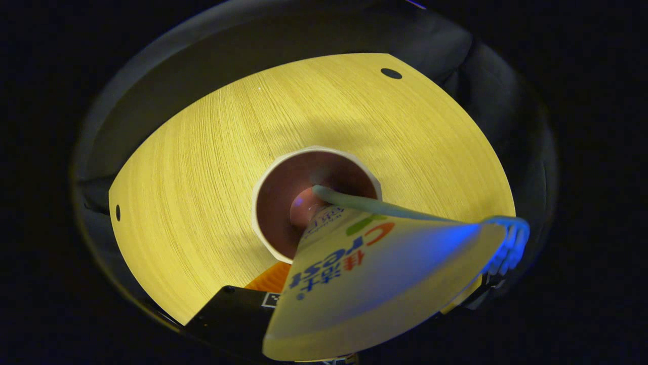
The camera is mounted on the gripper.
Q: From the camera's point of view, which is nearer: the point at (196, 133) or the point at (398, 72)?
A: point at (196, 133)
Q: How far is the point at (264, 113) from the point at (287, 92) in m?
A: 0.064
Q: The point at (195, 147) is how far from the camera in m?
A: 0.203
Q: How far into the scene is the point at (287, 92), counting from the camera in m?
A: 0.234
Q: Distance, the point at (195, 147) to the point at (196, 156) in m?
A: 0.023
